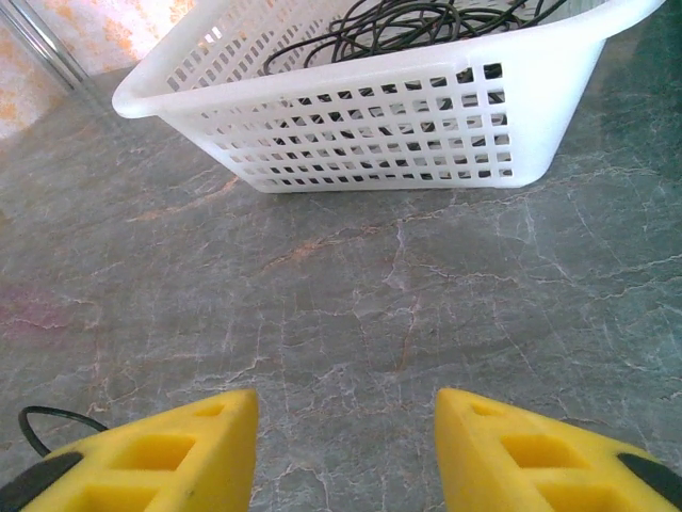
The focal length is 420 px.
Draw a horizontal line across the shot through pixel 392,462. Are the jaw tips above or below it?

Above.

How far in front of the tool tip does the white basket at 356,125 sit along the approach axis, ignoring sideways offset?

About 5.4 inches.

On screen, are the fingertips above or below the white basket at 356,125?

Below.

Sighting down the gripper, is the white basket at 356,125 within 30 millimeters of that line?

No.

